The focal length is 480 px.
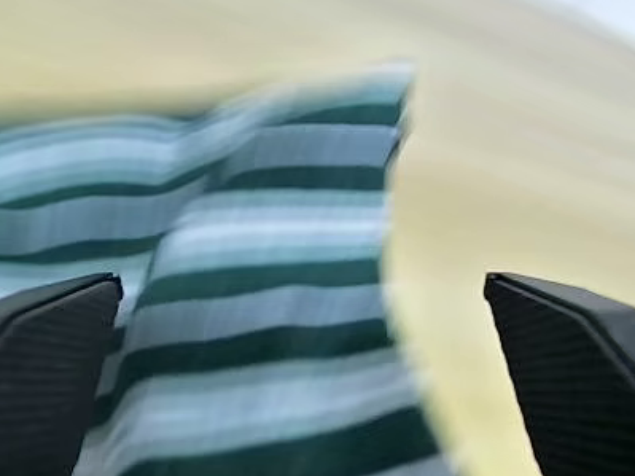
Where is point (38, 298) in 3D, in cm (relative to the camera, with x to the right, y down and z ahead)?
(-4.3, 0.9, 7.4)

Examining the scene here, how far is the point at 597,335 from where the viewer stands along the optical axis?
0.066 meters

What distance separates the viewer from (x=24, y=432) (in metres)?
0.068

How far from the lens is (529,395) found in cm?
8.7

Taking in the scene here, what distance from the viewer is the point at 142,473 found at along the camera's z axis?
0.365ft

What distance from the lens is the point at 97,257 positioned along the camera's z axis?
0.142 meters

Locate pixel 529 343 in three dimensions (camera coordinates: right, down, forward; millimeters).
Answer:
(37, 18, 85)

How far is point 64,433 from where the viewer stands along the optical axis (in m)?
0.078

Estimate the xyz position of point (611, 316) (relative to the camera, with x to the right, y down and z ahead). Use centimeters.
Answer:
(4.1, 1.1, 6.9)

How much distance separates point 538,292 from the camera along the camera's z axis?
3.31 inches

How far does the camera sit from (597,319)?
2.70 inches

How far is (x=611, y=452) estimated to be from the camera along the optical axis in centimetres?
6.4
